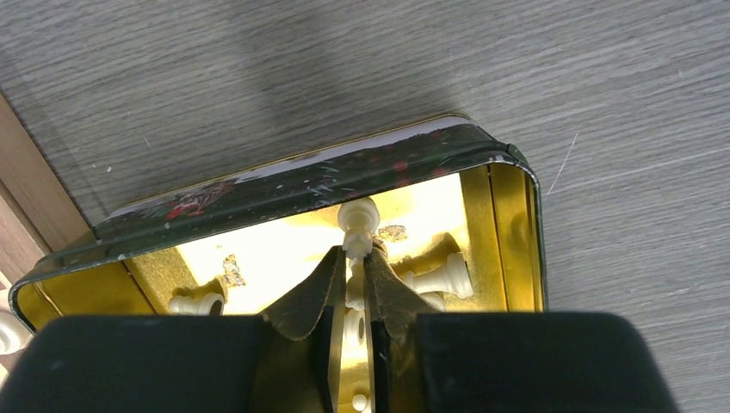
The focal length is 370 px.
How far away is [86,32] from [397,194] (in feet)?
0.43

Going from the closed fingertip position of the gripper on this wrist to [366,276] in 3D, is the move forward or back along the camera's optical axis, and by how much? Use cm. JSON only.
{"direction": "back", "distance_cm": 2.5}

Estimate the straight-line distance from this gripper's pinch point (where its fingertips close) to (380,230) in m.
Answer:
0.02

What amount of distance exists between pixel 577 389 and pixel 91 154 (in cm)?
18.4

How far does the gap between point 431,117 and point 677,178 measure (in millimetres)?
110

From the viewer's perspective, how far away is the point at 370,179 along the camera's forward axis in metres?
0.11

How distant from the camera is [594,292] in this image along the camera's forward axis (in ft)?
0.60

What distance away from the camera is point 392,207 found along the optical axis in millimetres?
160

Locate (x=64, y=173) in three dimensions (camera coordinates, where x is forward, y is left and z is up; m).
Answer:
(0.158, 0.127, 0.016)

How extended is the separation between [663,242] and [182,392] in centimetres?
20.8

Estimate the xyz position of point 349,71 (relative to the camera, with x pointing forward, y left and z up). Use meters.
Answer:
(0.140, 0.004, 0.053)

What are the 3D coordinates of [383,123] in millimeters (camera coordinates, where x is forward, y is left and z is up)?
(149, -9, 35)

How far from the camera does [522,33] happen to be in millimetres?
134

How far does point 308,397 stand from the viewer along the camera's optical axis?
0.06 m

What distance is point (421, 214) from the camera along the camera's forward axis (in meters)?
0.16

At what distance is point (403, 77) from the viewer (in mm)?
141

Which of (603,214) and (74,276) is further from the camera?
(603,214)

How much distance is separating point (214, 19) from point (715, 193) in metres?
0.22

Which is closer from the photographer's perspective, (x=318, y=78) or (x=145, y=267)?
(x=318, y=78)

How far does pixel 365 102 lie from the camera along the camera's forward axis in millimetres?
145

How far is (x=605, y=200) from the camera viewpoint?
0.16 metres

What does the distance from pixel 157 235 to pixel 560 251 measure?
16.7 cm

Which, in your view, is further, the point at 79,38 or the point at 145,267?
the point at 145,267

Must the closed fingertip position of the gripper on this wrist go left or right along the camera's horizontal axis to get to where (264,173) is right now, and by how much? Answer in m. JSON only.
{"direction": "left", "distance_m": 0.034}

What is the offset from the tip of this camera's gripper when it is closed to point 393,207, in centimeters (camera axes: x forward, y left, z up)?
(1.1, -1.7, 1.9)
